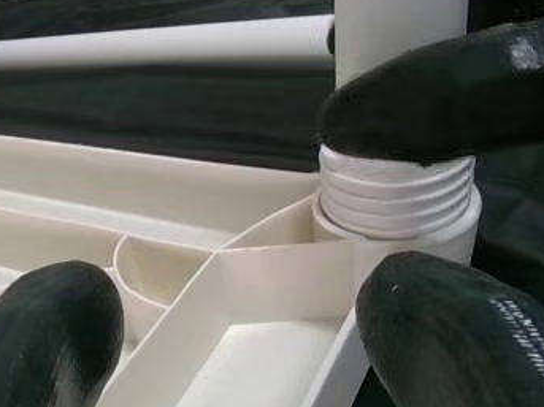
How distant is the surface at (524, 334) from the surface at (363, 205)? 13.6 centimetres
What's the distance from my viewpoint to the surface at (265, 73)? 41.6 centimetres
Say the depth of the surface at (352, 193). 20.7 centimetres
